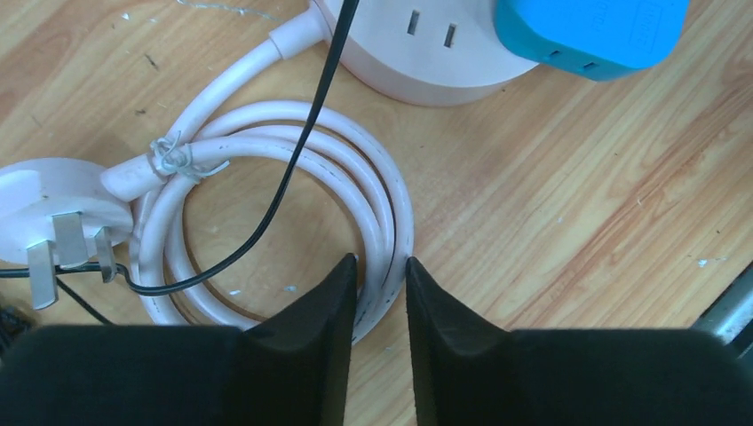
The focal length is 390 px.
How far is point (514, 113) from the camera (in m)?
0.16
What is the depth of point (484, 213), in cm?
16.0
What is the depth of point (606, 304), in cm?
17.2
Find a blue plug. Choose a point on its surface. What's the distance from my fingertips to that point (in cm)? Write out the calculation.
Where the fingertips would meet: at (381, 264), depth ≈ 14.9 cm
Blue plug: at (599, 39), depth ≈ 11.4 cm
Forward = object depth − fingertip depth = 11.4 − 14.9 = -3.5 cm
Right of the fingertips ≈ 6.6 cm
Down from the fingertips ≈ -7.2 cm
Distance = √(forward² + right² + down²) = √((-3.5)² + 6.6² + (-7.2)²) = 10.4 cm
